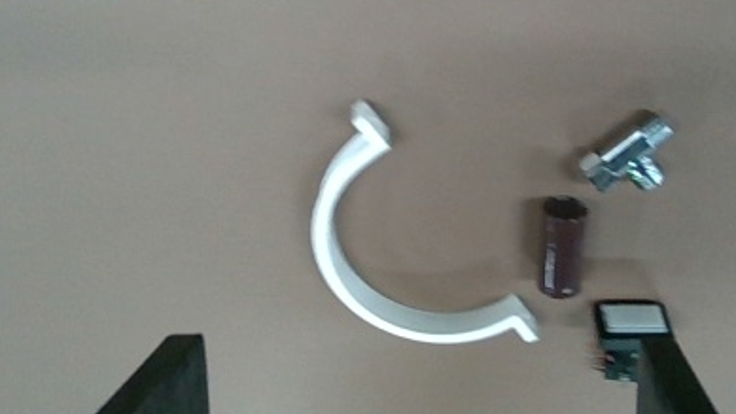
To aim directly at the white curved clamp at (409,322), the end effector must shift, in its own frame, down.
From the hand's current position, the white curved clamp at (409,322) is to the left.
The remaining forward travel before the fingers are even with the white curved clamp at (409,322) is 32.5 centimeters.
